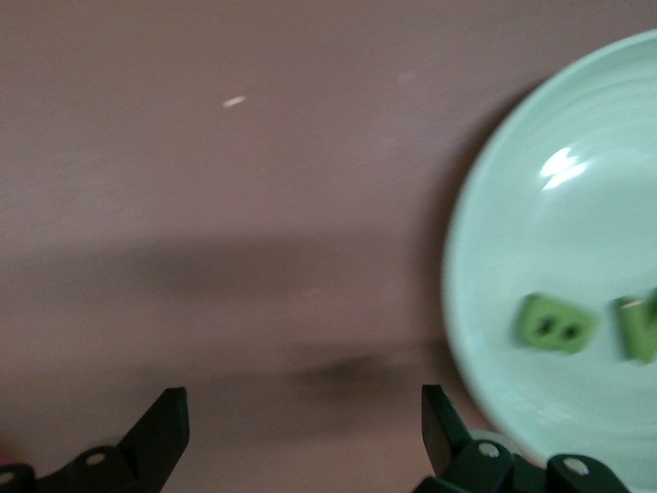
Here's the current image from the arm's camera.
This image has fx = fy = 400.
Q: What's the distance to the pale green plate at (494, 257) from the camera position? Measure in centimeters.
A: 18.3 centimeters.
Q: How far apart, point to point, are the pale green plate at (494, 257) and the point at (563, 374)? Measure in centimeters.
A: 6.8 centimeters.
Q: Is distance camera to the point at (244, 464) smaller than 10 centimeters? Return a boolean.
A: False
